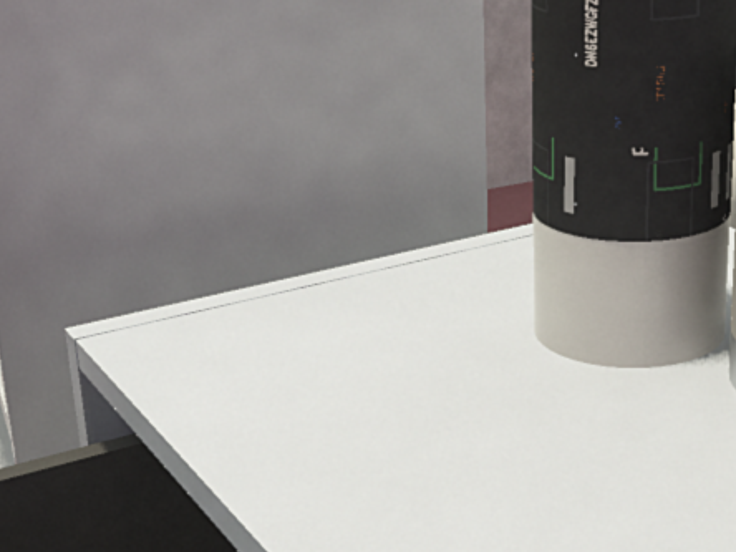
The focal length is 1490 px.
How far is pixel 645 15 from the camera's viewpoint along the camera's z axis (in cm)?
40.4

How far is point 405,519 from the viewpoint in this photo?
1.201 feet

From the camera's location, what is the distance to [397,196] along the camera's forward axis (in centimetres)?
60.1

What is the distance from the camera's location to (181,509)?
0.50 m

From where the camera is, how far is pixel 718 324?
0.45m

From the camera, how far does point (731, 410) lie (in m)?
0.41

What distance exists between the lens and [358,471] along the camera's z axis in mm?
391
